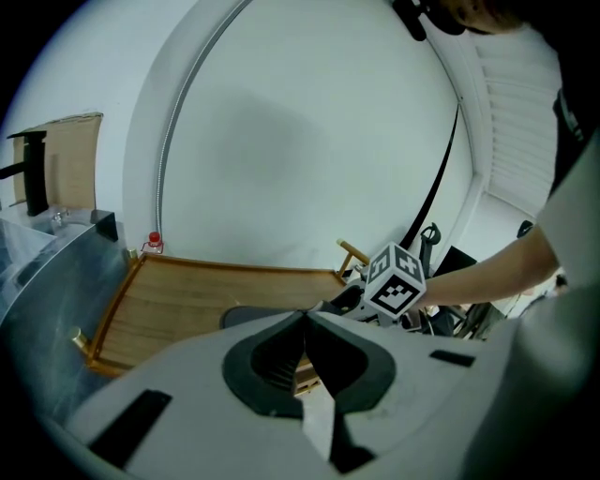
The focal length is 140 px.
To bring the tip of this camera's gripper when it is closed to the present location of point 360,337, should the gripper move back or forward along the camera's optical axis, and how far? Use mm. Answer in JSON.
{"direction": "back", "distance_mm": 48}

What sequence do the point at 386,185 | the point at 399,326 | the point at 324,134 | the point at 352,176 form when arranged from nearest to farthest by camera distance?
the point at 399,326, the point at 324,134, the point at 352,176, the point at 386,185

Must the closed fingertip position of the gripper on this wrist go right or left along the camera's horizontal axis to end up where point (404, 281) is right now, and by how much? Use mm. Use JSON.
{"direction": "right", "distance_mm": 122}

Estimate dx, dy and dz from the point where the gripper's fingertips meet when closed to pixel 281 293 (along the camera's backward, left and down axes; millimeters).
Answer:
(-259, 62, 96)

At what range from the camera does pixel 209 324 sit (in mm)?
217

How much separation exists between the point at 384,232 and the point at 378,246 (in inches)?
4.66

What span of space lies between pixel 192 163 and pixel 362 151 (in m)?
0.690

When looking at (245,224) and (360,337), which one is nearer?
(360,337)

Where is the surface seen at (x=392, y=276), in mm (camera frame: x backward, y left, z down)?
(-155, -113, 46)

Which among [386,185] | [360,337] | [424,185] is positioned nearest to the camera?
[360,337]

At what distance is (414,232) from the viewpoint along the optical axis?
1196mm

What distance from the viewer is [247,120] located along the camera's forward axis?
346 mm

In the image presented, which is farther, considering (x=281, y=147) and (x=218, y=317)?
(x=281, y=147)

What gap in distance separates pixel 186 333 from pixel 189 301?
7.6cm

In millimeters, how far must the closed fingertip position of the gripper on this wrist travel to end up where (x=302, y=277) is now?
369

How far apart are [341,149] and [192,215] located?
631 millimetres

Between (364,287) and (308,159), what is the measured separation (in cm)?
47.8

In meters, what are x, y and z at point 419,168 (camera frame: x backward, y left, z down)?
(-0.855, -0.938, -0.567)

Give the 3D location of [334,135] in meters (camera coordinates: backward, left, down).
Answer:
(-0.487, -0.132, -0.421)

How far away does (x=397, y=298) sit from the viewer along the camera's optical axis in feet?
0.522

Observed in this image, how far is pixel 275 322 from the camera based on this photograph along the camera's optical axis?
0.082 meters

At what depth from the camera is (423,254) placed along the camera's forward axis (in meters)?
0.909

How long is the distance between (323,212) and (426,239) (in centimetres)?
100.3

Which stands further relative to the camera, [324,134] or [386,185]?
[386,185]

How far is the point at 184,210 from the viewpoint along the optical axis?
0.382 metres

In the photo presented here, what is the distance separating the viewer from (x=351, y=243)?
0.858m

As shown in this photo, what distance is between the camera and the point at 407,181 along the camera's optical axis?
845 mm
